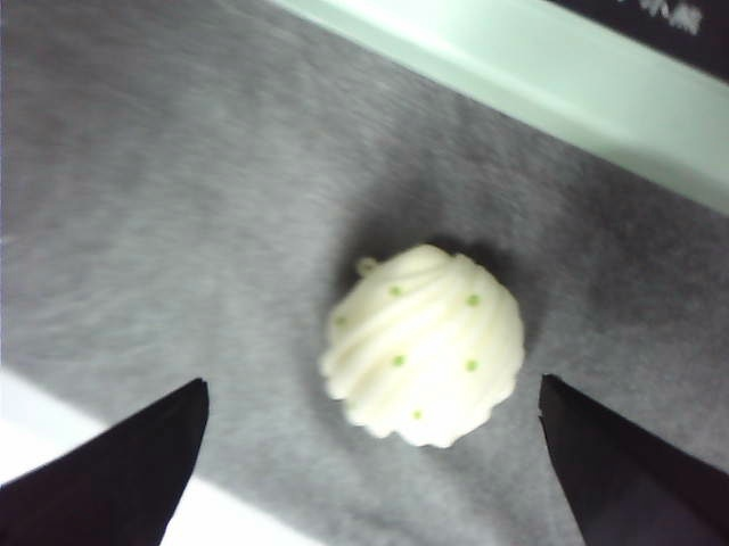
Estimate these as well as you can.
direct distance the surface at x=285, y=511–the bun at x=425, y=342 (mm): 84
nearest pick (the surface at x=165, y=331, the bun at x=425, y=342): bun at x=425, y=342
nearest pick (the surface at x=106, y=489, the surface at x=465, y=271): surface at x=106, y=489
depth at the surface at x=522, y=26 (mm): 98
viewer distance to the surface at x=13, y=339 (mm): 180
